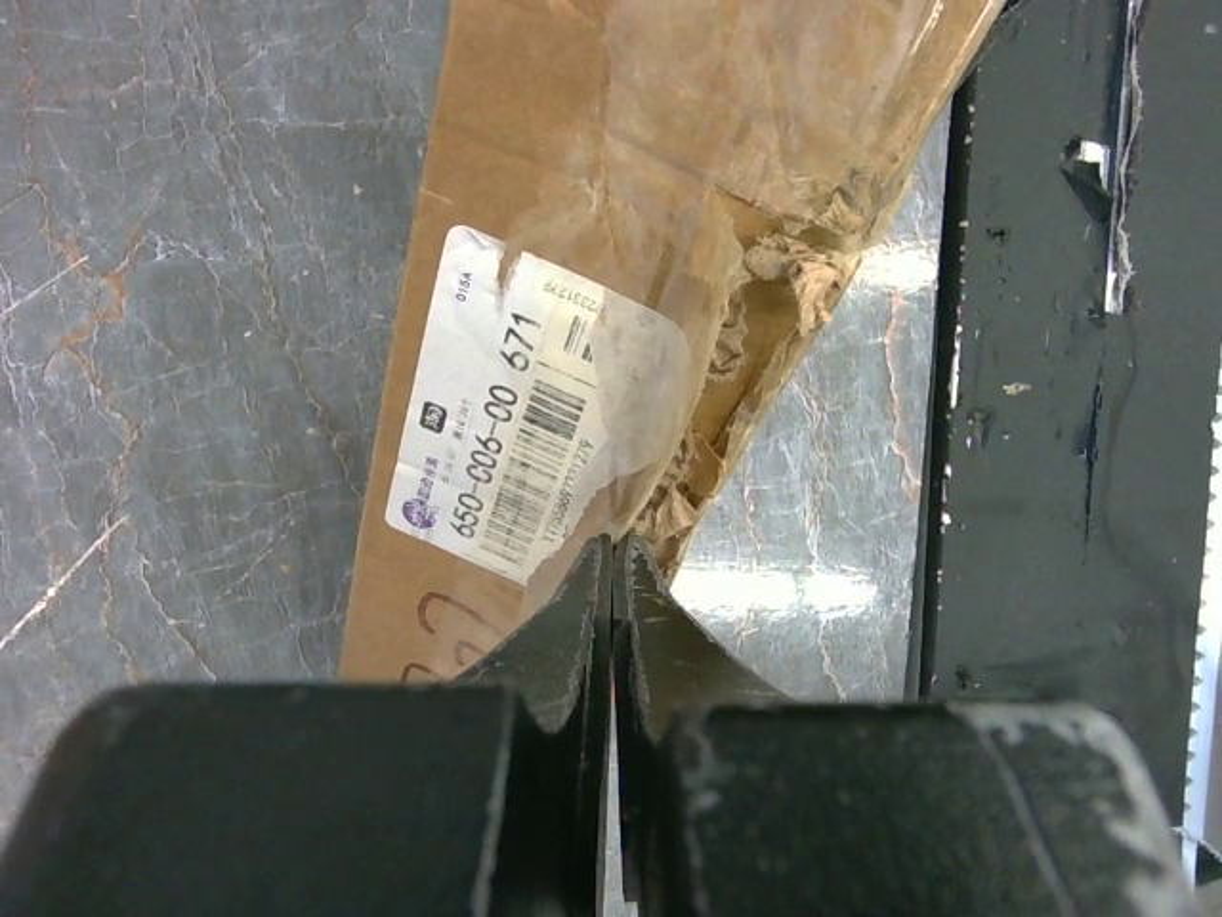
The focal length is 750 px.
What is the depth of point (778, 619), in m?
0.287
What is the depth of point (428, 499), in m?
0.163
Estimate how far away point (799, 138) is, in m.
0.106
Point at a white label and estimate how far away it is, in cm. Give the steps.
Position in the image: (506, 444)
Endpoints: (416, 371), (639, 467)
Apparent span = √((639 - 416)² + (467 - 371)²) = 243 px
Physical span ≈ 4.7 cm
Distance from the camera = focal length × physical span / apparent span = 750 × 4.7 / 243 = 14.5 cm
